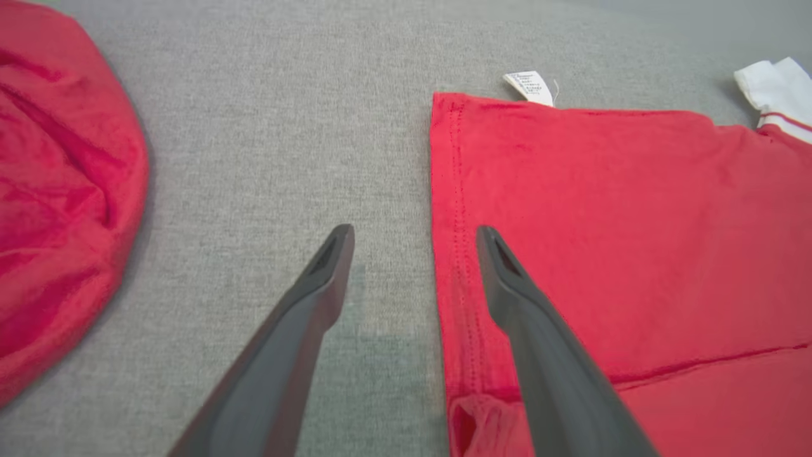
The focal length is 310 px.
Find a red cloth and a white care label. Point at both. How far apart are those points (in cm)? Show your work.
Red cloth: pixel (644, 204), depth ≈ 17.6 cm
White care label: pixel (525, 80), depth ≈ 20.5 cm
Difference across the image ≈ 10.2 cm
Depth difference = 20.5 − 17.6 = 2.9 cm
Straight-line distance = √(difference across the image² + depth difference²) = √(10.2² + 2.9²) = 10.6 cm
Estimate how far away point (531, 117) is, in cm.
18.8
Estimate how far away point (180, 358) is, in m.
0.123
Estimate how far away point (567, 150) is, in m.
0.184
